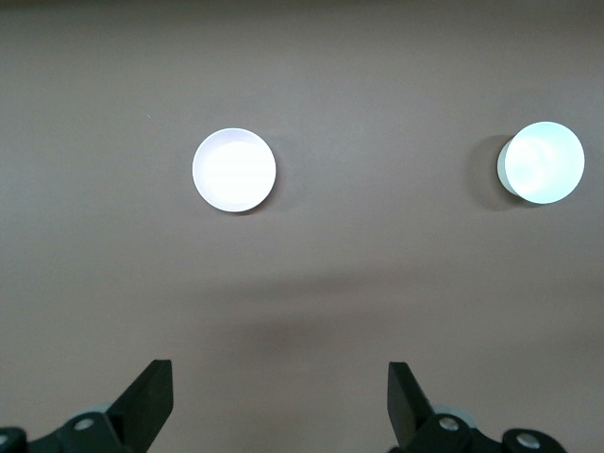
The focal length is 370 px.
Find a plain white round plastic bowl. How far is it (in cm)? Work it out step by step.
Location: (233, 160)
Endpoints: (192, 170), (276, 170)
Span in the image = 276 − 192 = 84 px
Physical span ≈ 12.5 cm
Distance from the camera = focal length × physical span / span in the image = 370 × 12.5 / 84 = 55.1 cm
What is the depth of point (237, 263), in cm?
57.4
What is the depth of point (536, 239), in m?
0.579
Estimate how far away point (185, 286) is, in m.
0.575
